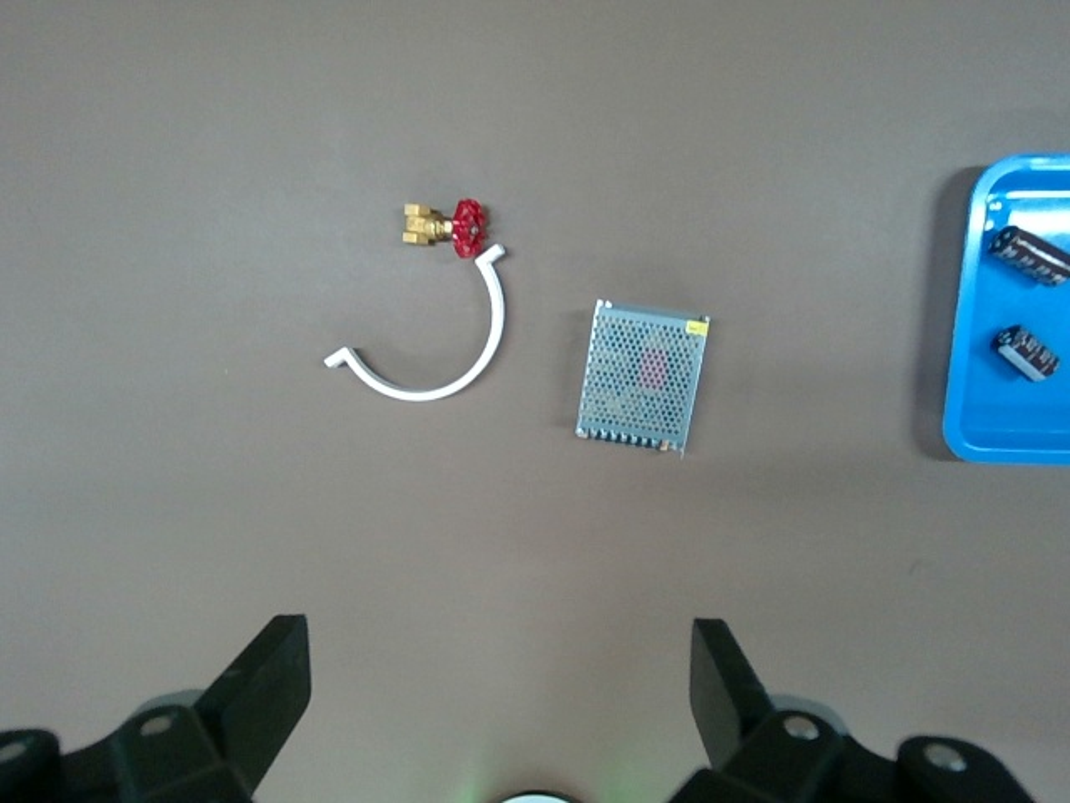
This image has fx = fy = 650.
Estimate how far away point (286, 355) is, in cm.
63.3
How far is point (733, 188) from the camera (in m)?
0.579
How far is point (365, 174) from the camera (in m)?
0.599
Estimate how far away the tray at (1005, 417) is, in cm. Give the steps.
Real size ≈ 25.9 cm
Edge pixels: (1006, 159), (1006, 462)
Apparent size = 462 - 159 = 303 px
Depth = focal length × real size / apparent size = 650 × 25.9 / 303 = 55.6 cm
